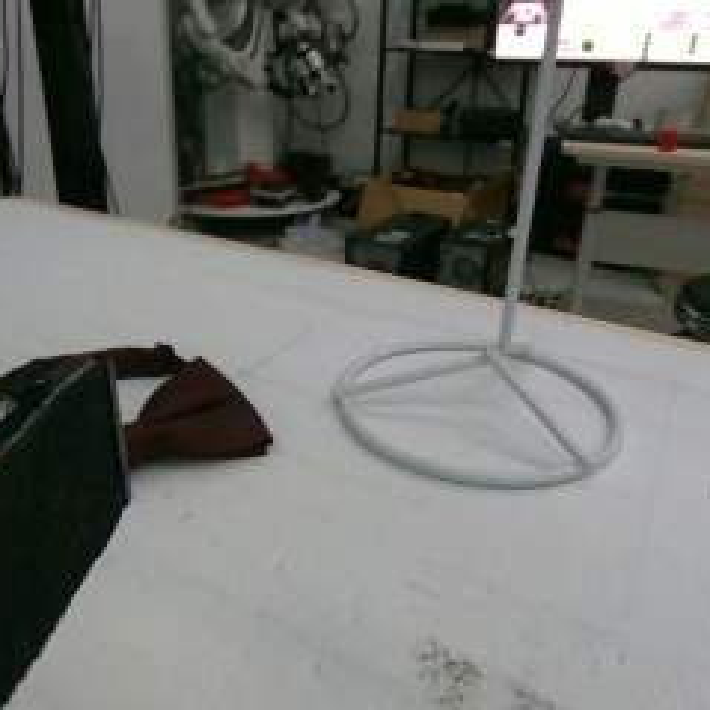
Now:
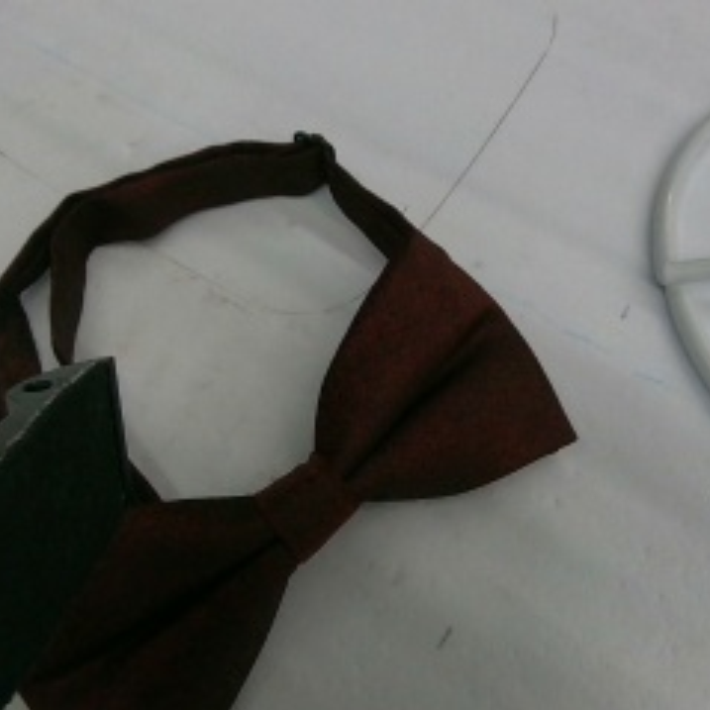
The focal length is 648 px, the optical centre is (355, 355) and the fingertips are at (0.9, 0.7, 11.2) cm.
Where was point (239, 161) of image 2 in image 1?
[126, 355]
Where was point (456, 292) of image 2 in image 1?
[215, 378]
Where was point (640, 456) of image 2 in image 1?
[314, 457]
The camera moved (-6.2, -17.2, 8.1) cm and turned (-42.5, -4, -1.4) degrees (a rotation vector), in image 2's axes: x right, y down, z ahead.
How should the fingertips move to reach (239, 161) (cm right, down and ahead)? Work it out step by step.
Match in image 1: (126, 355)
Lens distortion: small
Without the rotation = (126, 355) rotated by (42.5, 4, 1.4) degrees = (114, -238)
Disparity in y = -238 − 161 = -399 px
Pixels from centre = -238 − 355 = -593 px
Depth = (focal length × move down − pixels from centre × move ahead) / disparity = (648 × (-17.2) − (-593) × 8.1) / (-399) = (-11145.6 − (-4803.3)) / (-399) = -6342.3 / (-399) = 15.9 cm
Right of the camera = (x − centre x) × depth / focal length = (239 − 355) × 15.9 / 648 = -2.8 cm
Down from the camera = (y − centre y) × depth / focal length = (161 − 355) × 15.9 / 648 = -4.8 cm
From the fingertips = (right, down, depth) − fingertips = (-2.8, -4.8, 15.9) − (0.9, 0.7, 11.2) = (-3.7, -5.5, 4.7) cm
Would closing now pinch that exact spot? no
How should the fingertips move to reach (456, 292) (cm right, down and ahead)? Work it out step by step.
Match in image 1: (215, 378)
Lens distortion: small
Without the rotation = (215, 378) rotated by (42.5, 4, 1.4) degrees = (235, -198)
Disparity in y = -198 − 292 = -490 px
Pixels from centre = -198 − 355 = -553 px
Depth = (focal length × move down − pixels from centre × move ahead) / disparity = (648 × (-17.2) − (-553) × 8.1) / (-490) = (-11145.6 − (-4479.3)) / (-490) = -6666.3 / (-490) = 13.6 cm
Right of the camera = (x − centre x) × depth / focal length = (456 − 355) × 13.6 / 648 = 2.1 cm
Down from the camera = (y − centre y) × depth / focal length = (292 − 355) × 13.6 / 648 = -1.3 cm
From the fingertips = (right, down, depth) − fingertips = (2.1, -1.3, 13.6) − (0.9, 0.7, 11.2) = (1.2, -2.0, 2.4) cm
Would closing now pinch that exact spot? no
